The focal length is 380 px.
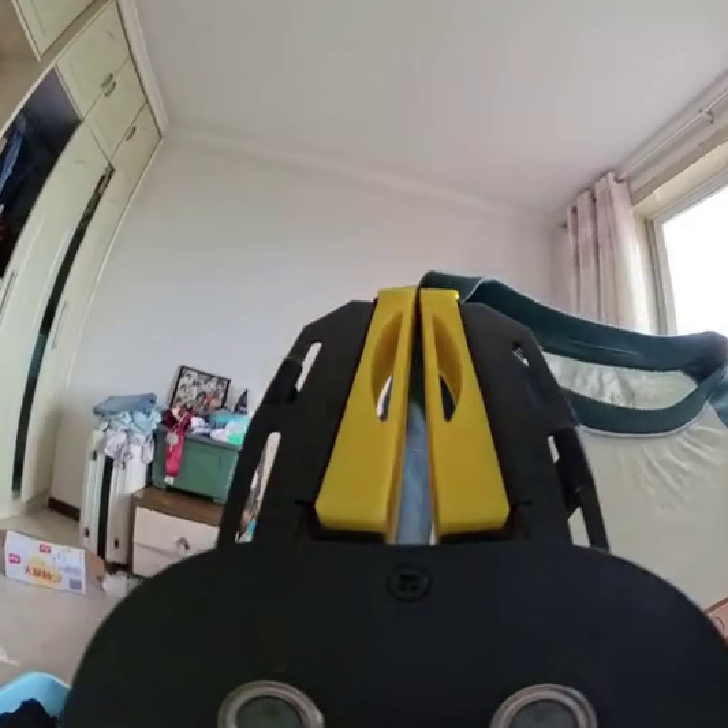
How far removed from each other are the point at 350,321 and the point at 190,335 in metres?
2.726

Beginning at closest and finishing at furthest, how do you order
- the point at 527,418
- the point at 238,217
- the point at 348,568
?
the point at 348,568 → the point at 527,418 → the point at 238,217

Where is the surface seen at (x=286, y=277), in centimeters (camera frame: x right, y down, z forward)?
(-56.9, -60.0, 269.2)

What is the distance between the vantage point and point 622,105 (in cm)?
167.0

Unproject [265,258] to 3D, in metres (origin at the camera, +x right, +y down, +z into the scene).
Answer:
(-0.729, -0.737, 2.683)

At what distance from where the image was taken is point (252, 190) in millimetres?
2723

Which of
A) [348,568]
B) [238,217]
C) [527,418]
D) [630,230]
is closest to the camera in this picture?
[348,568]

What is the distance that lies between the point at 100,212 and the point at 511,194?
320.7 cm

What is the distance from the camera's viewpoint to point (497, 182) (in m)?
2.702

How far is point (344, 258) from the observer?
2771 mm

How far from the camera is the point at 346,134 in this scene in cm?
249.1

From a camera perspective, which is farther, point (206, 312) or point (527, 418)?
point (206, 312)

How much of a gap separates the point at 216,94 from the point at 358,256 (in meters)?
1.641

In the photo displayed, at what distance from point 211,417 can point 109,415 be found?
1.978 feet

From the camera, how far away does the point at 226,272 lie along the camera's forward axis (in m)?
2.628

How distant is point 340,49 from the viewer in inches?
69.37

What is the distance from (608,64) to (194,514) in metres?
3.393

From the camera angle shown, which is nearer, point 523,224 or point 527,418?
point 527,418

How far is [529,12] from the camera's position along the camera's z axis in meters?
1.280

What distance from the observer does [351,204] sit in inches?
111.28

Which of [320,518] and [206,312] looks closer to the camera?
[320,518]

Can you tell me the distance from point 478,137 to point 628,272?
1.425 meters

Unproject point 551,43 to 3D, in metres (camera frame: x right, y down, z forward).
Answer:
(0.994, -1.720, 1.416)
